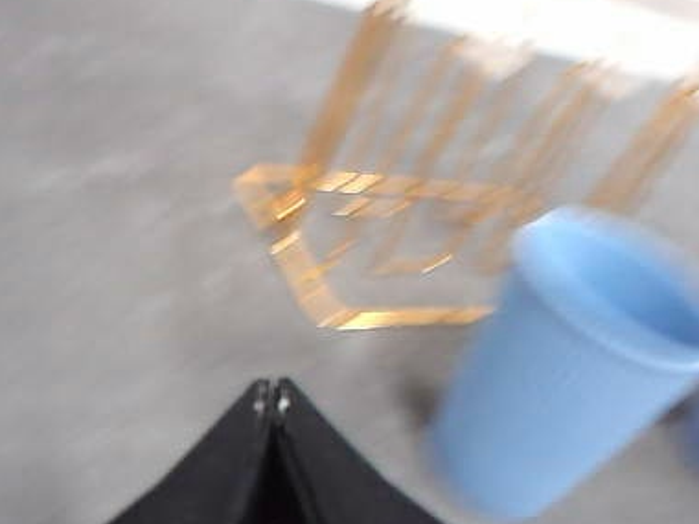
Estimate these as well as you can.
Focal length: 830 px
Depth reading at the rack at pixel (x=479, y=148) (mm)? The depth is 656 millimeters.
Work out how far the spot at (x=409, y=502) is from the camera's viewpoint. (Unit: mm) I'd estimate 93 millimeters.
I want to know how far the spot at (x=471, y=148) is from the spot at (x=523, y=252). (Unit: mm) It's about 332 millimeters.
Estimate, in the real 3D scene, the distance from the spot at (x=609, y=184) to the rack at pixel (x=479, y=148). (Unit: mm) 127 millimeters
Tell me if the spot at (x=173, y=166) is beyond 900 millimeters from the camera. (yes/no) No
